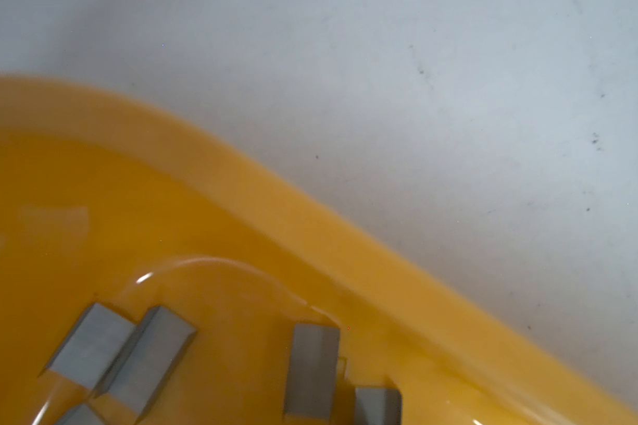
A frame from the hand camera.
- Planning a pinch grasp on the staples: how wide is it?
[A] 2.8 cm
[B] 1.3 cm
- B
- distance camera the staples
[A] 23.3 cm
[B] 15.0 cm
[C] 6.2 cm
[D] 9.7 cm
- D
